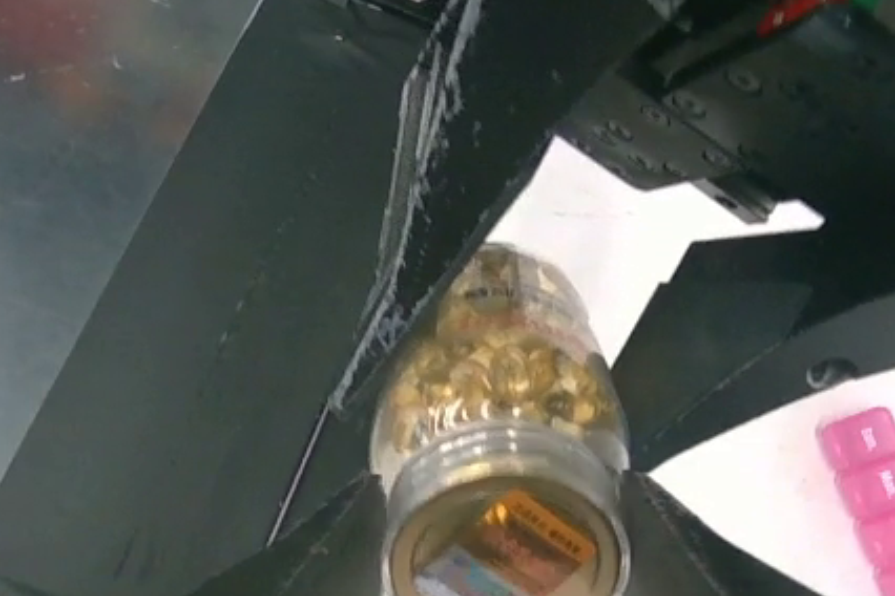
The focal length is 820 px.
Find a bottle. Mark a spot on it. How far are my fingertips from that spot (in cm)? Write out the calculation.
Where the fingertips would meet: pixel (499, 497), depth ≈ 14.9 cm
Bottle: pixel (501, 441), depth ≈ 13.4 cm
Ahead = object depth - fingertip depth = 13.4 - 14.9 = -1.5 cm
Right of the fingertips ≈ 0.0 cm
Down from the fingertips ≈ -1.1 cm
Distance = √(ahead² + right² + down²) = √((-1.5)² + 0.0² + (-1.1)²) = 1.9 cm
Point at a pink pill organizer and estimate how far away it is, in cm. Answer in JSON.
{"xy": [879, 485], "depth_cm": 45.0}
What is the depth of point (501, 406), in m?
0.14
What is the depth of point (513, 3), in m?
0.11
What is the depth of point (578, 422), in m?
0.15
